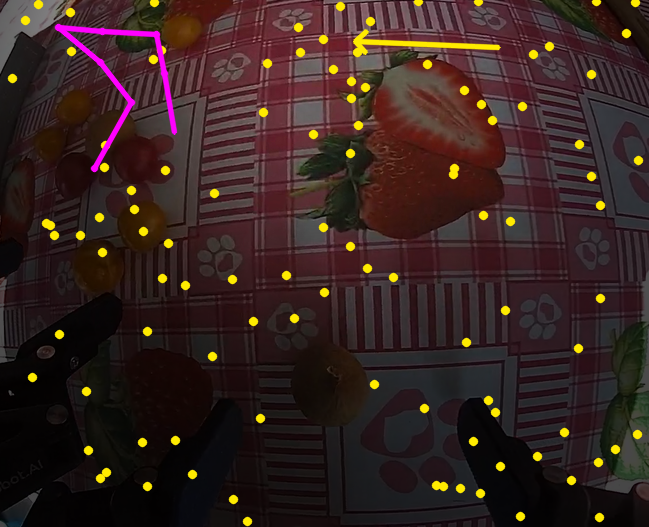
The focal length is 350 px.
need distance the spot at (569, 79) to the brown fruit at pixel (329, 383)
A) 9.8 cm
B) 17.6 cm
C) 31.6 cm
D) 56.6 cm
B)
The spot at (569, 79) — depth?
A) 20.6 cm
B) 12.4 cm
B)
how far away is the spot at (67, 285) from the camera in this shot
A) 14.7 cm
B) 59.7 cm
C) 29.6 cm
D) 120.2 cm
A)
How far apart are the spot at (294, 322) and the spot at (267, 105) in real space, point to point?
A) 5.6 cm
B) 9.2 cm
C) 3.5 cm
B)
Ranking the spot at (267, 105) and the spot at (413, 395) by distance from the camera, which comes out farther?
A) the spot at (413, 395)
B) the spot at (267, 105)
B)
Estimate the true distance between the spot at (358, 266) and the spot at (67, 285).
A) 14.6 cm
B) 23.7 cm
A)
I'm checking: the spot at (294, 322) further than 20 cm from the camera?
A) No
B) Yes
A)
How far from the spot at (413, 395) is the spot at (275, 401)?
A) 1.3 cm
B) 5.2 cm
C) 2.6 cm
B)
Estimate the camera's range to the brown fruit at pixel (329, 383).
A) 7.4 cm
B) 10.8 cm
B)
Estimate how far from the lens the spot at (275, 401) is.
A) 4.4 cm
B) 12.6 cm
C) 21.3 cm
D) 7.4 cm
B)
